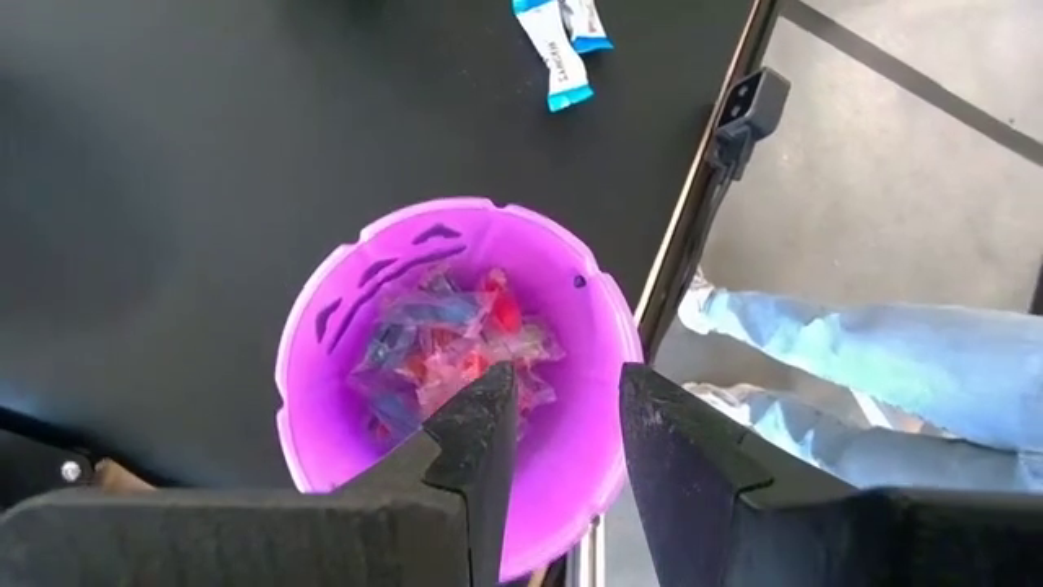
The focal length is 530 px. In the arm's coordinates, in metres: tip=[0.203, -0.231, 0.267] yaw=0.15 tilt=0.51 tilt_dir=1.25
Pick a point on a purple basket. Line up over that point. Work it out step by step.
Purple basket: pixel (328, 326)
Going straight down, the gripper lands at: (454, 363)
Gap right in the picture ≈ -0.072 m
Gap up in the picture ≈ 0.022 m
Picture right, in the arm's axes = (cos(yaw), sin(yaw)) = (cos(0.15), sin(0.15)) = (0.989, 0.149)
Picture up, in the arm's axes = (-sin(yaw), cos(yaw)) = (-0.149, 0.989)
Move = gap right * picture right + gap up * picture up = -0.072 * (0.989, 0.149) + 0.022 * (-0.149, 0.989) = (-0.074, 0.011) m
New position = tip + move = (0.203, -0.231) + (-0.074, 0.011) = (0.129, -0.220) m
Length of the move = sqrt((-0.074)^2 + 0.011^2) = 0.075 m
Lined up already (within 0.02 m)? 0.075 >= 0.02, so no
